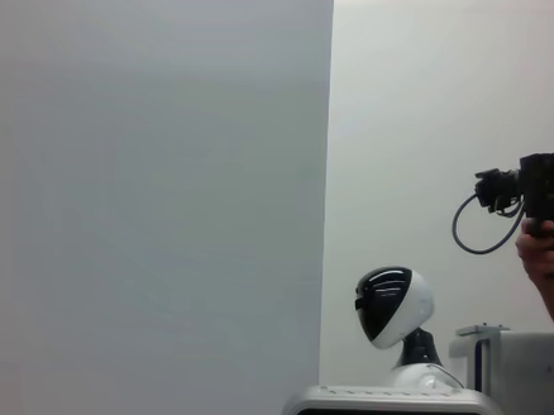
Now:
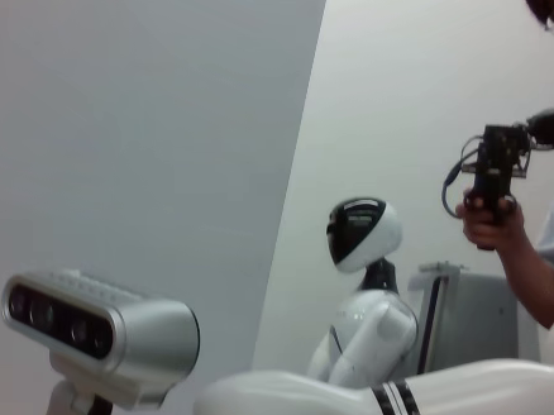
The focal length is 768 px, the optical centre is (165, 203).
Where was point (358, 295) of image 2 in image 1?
[400, 371]
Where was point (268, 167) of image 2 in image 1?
[297, 278]
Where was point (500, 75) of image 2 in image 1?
[501, 122]
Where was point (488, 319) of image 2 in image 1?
[539, 379]
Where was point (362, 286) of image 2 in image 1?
[402, 361]
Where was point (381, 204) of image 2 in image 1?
[406, 272]
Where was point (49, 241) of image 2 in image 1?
[78, 386]
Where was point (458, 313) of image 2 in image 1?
[506, 376]
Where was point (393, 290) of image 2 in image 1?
[435, 361]
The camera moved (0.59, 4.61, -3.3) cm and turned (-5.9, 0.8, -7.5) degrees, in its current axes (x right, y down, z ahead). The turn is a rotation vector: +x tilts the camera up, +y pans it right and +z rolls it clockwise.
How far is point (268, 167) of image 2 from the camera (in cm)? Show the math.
In image 1: (297, 278)
Lens distortion: small
Corrected for the turn = (297, 278) rotated by (5.9, -0.8, 7.5) degrees = (280, 215)
Shift in y = 215 - 167 = 48 px
Pixels from centre = 215 - 203 = 12 px
Depth = (focal length * move down - pixels from centre * move ahead) / shift = (768 * 4.61 - 12 * (-3.3)) / 48 = (3540.48 - (-39.6)) / 48 = 3580.08 / 48 = 74.6 cm
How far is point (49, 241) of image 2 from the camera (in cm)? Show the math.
In image 1: (78, 386)
Lens distortion: small
Corrected for the turn = (78, 386) rotated by (5.9, -0.8, 7.5) degrees = (51, 291)
Shift in y = 291 - 241 = 50 px
Pixels from centre = 291 - 203 = 88 px
Depth = (focal length * move down - pixels from centre * move ahead) / shift = (768 * 4.61 - 88 * (-3.3)) / 50 = (3540.48 - (-290.4)) / 50 = 3830.88 / 50 = 76.6 cm
